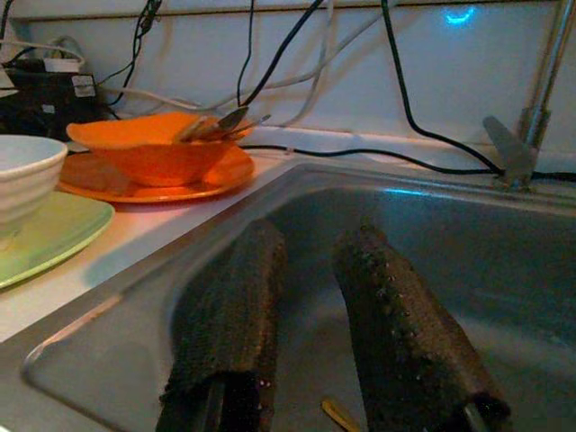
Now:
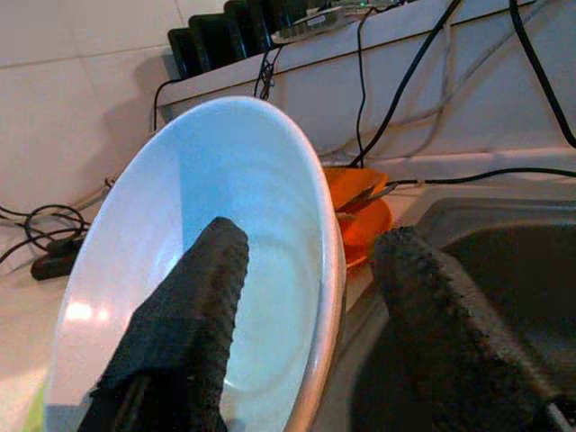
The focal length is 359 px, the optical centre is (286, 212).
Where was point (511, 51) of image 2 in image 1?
[379, 44]
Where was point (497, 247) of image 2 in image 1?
[344, 206]
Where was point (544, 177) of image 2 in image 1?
[388, 160]
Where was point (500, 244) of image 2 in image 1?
[347, 204]
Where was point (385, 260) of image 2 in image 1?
on the gripper
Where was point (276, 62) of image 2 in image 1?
[167, 0]
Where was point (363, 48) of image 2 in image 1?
[255, 9]
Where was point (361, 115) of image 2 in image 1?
[244, 72]
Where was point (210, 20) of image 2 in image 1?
out of view
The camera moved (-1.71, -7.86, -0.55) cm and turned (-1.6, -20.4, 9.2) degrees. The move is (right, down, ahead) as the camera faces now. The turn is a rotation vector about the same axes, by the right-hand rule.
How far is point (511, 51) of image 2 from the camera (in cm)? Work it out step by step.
In image 1: (379, 44)
Lens distortion: small
Without the rotation = (379, 44) rotated by (1.6, 20.4, -9.2) degrees = (502, -24)
Shift in y = -24 - 51 = -75 px
Pixels from centre = -24 - 212 = -236 px
Depth = (focal length × move down - pixels from centre × move ahead) / shift = (359 × (-7.86) - (-236) × (-0.55)) / (-75) = (-2821.74 - 129.8) / (-75) = -2951.54 / (-75) = 39.4 cm
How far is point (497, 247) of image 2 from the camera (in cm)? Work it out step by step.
In image 1: (344, 206)
Lens distortion: small
Without the rotation = (344, 206) rotated by (1.6, 20.4, -9.2) degrees = (486, 173)
Shift in y = 173 - 247 = -74 px
Pixels from centre = 173 - 212 = -39 px
Depth = (focal length × move down - pixels from centre × move ahead) / shift = (359 × (-7.86) - (-39) × (-0.55)) / (-74) = (-2821.74 - 21.45) / (-74) = -2843.19 / (-74) = 38.4 cm
